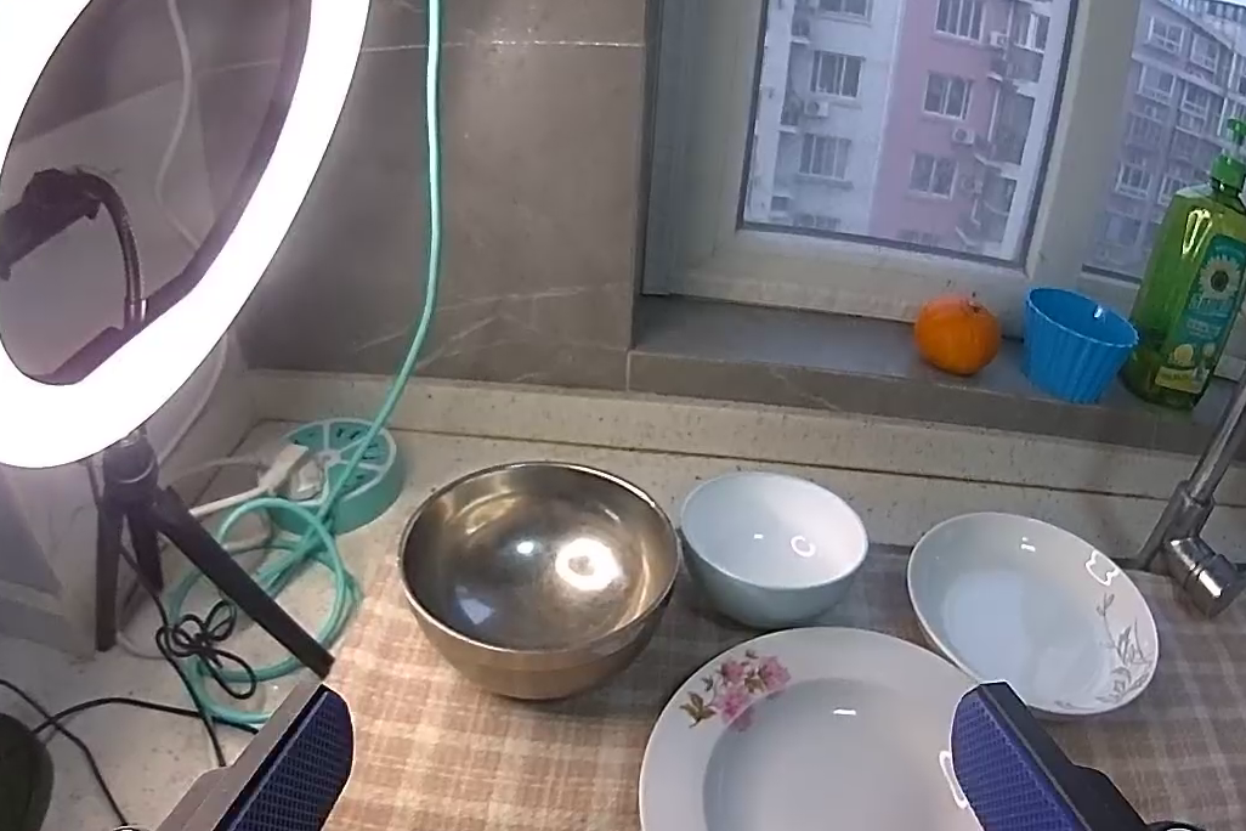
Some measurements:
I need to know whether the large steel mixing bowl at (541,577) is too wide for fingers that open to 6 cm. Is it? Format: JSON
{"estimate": true}

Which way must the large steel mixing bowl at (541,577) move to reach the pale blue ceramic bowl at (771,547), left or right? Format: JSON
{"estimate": "right"}

